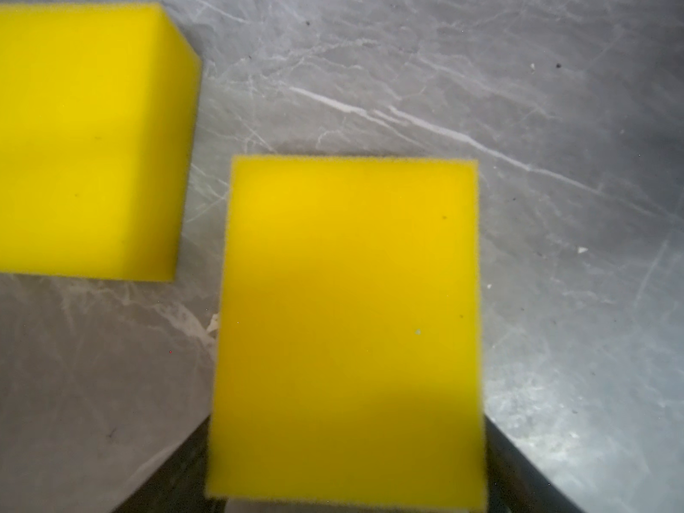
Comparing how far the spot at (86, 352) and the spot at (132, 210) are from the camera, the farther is the spot at (86, 352).
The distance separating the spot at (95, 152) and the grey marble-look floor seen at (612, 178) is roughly 179 millimeters.
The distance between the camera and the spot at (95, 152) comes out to 89 millimeters.
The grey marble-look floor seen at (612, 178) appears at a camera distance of 106 millimeters.
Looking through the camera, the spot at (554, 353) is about 100 millimeters away.
